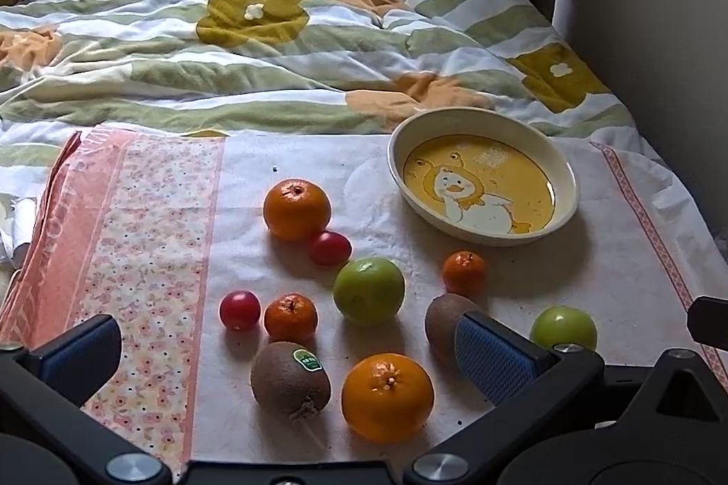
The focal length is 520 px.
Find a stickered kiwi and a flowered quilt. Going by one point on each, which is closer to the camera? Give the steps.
Stickered kiwi: pixel (291, 378), depth ~ 31.5 cm
Flowered quilt: pixel (169, 64), depth ~ 96.9 cm
Comparison: 31.5 < 96.9
Closer: stickered kiwi
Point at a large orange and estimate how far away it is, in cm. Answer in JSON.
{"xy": [388, 397], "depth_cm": 29.7}
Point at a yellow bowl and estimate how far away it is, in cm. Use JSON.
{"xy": [562, 168], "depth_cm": 47.8}
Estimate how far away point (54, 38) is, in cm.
107.6
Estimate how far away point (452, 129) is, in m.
0.545
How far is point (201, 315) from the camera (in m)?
0.396
